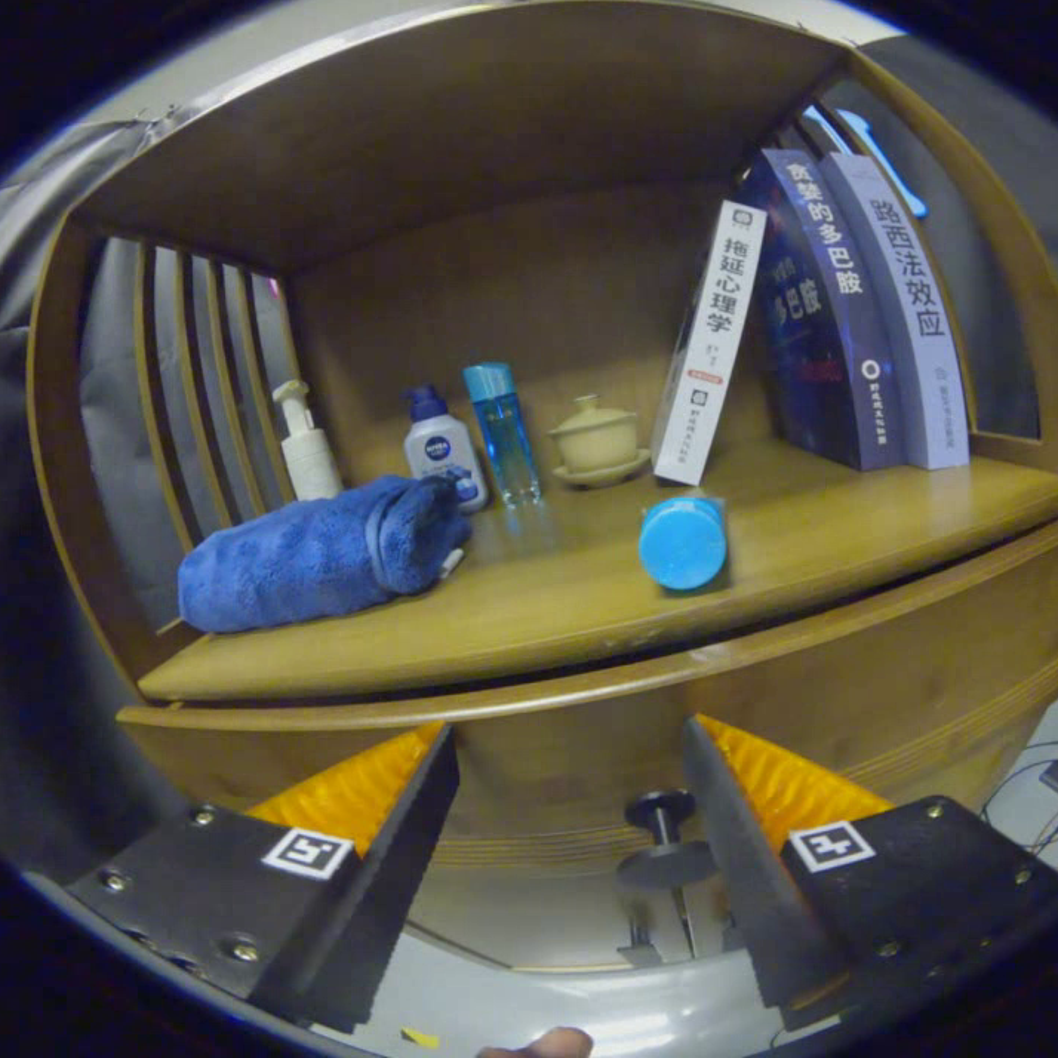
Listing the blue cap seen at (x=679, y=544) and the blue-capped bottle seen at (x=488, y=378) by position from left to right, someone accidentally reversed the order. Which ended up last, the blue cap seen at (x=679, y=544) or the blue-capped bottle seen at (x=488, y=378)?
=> the blue-capped bottle
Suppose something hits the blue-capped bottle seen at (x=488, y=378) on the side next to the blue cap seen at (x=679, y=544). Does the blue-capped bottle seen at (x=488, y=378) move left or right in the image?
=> left
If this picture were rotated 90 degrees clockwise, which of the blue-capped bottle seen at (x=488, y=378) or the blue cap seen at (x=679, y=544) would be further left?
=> the blue cap
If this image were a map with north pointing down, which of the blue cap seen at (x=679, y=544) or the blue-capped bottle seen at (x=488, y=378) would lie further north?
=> the blue cap
